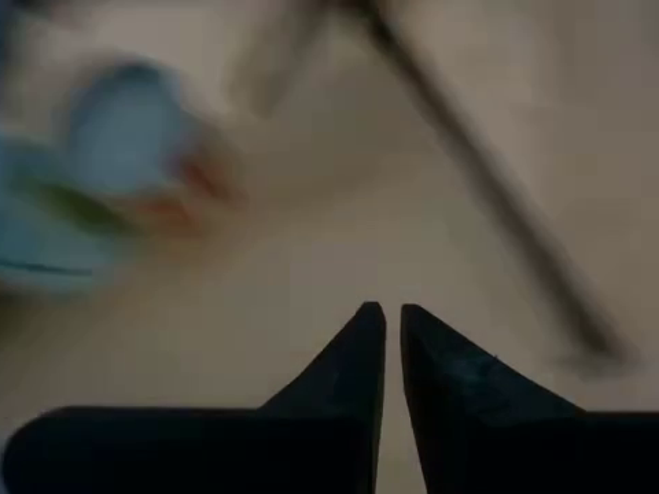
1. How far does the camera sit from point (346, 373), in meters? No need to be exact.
Close to 0.07 meters.
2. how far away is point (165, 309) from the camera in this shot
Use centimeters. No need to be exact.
It's 23 centimeters away.
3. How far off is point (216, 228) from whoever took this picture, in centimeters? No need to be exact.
Close to 24 centimeters.
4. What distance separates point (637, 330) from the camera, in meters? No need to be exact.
0.27 meters or so.
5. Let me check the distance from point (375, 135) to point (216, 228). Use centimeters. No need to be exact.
Approximately 10 centimeters.
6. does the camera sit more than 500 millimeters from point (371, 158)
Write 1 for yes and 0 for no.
0
